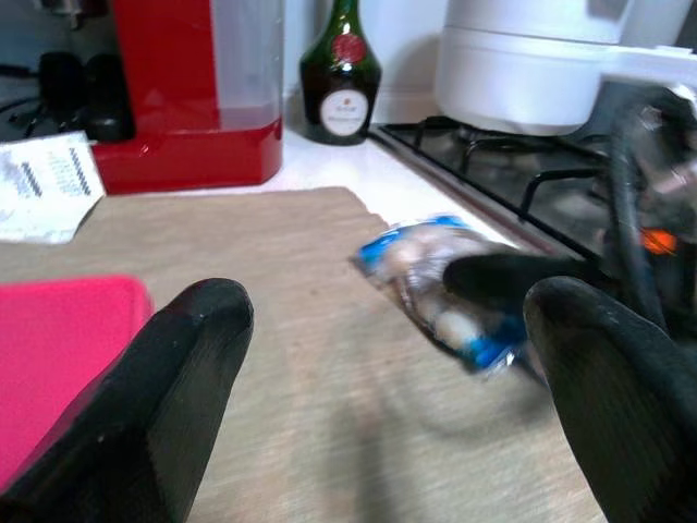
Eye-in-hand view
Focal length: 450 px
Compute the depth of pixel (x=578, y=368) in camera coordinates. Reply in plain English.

Somewhere near 80 mm.

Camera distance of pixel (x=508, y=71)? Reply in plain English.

457 mm.

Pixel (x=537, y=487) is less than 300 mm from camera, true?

yep

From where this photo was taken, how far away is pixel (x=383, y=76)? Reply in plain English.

The camera is 620 mm from pixel (x=383, y=76).

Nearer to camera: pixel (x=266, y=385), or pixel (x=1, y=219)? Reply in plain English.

Pixel (x=266, y=385) is closer.

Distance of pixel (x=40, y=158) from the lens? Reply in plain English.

Maybe 323 mm.

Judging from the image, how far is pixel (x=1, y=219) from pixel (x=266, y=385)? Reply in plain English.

I get 253 mm.

